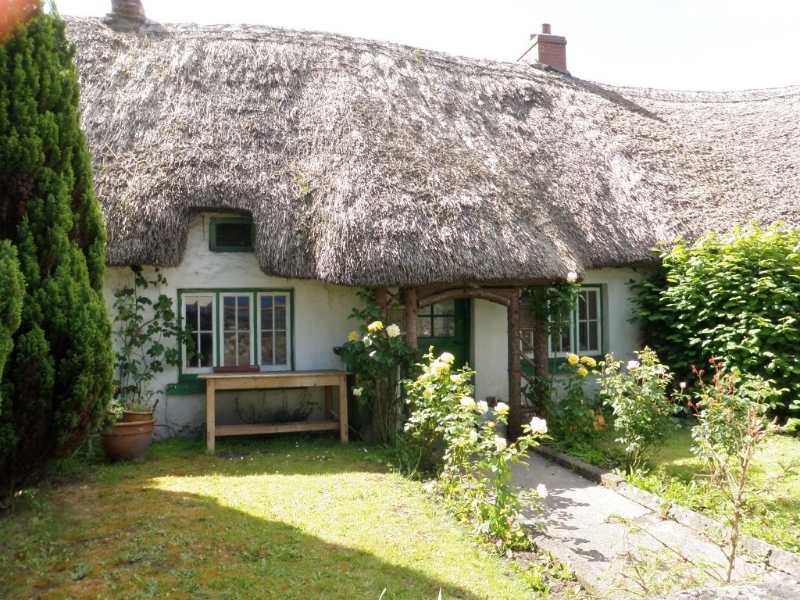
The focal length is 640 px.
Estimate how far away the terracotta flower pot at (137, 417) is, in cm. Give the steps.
Endpoints: (122, 416), (153, 416)
Real size ≈ 31.3 cm
Apparent size = 153 - 122 = 31 px
Depth = focal length × real size / apparent size = 640 × 31.3 / 31 = 646.2 cm
